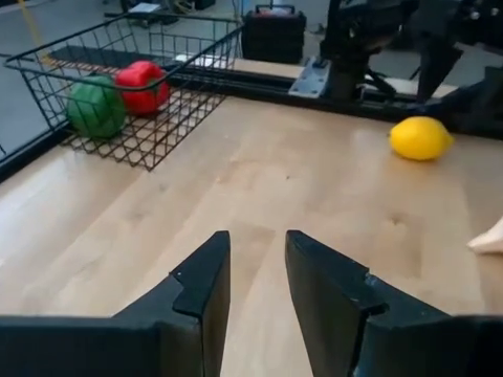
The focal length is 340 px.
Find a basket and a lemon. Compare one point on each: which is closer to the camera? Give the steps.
Basket: pixel (121, 125), depth ≈ 49.8 cm
Lemon: pixel (420, 139), depth ≈ 41.8 cm
Depths: 41.8 < 49.8
Closer to the camera: lemon
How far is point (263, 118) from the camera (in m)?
0.54
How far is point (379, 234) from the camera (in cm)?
34.7
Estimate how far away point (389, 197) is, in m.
0.39
